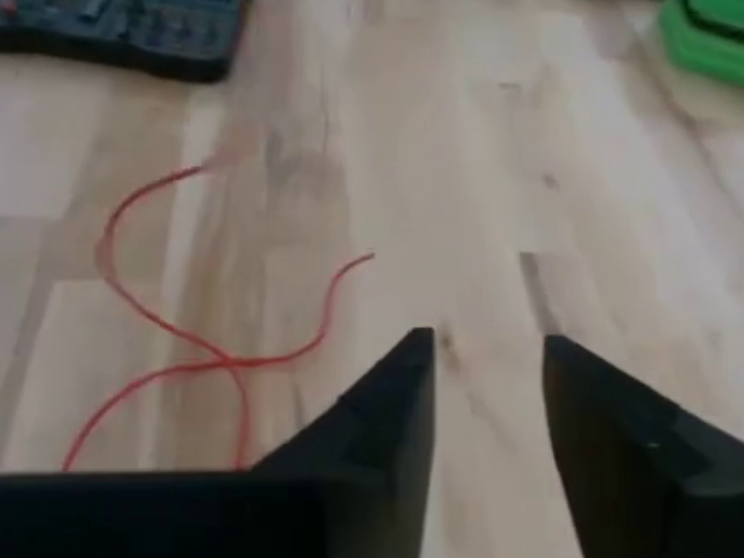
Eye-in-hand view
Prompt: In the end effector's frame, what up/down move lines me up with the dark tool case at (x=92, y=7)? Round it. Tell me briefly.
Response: It's 8 cm up in the gripper's frame.

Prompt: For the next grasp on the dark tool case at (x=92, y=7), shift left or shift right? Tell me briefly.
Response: Left for the dark tool case at (x=92, y=7).

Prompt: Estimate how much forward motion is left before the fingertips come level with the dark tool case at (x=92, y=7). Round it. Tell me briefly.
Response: About 26 cm along the axis.

